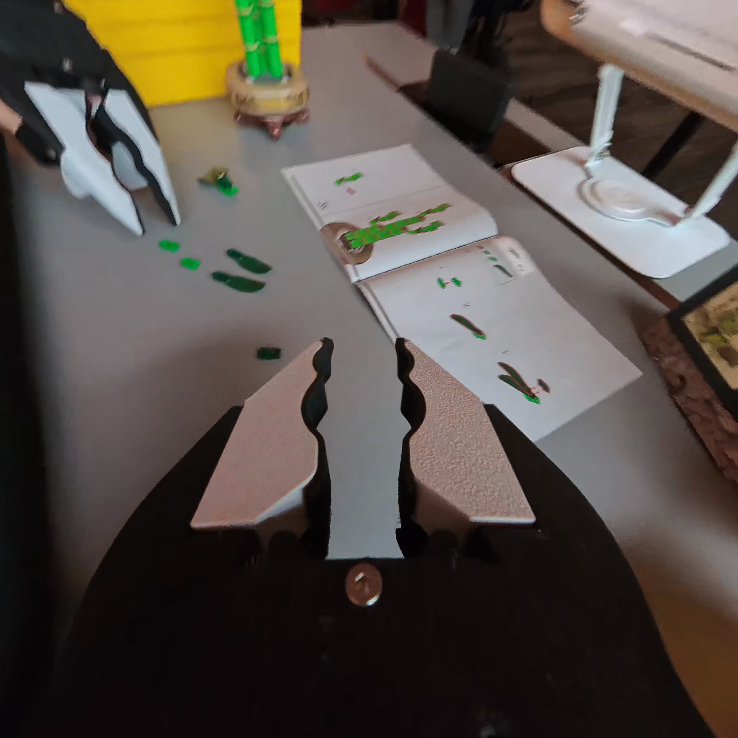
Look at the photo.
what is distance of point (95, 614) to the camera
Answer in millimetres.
about 50 millimeters
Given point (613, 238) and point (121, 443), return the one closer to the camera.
point (121, 443)
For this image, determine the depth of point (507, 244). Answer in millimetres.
about 315 millimeters
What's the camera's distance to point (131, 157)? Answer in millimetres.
about 279 millimeters
